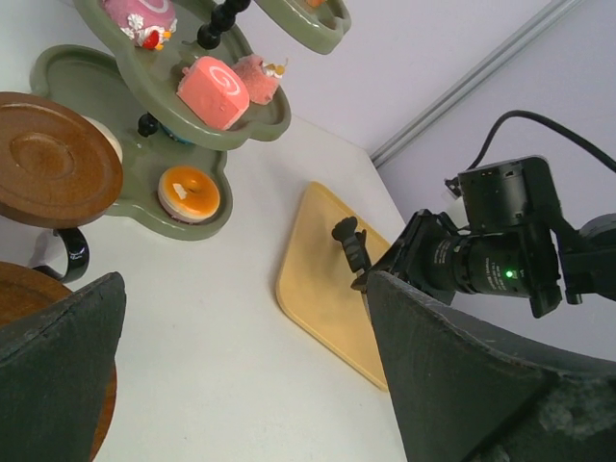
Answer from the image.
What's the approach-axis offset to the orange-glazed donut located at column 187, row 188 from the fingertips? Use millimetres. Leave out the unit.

243

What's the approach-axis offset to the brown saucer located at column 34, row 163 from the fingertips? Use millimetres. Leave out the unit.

126

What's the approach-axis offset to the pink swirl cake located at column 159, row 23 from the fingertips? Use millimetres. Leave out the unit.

273

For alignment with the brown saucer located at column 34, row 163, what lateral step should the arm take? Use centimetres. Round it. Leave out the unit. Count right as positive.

-14

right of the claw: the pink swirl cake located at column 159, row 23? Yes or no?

no

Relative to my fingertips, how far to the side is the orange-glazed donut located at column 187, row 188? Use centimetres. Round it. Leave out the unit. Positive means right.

-7

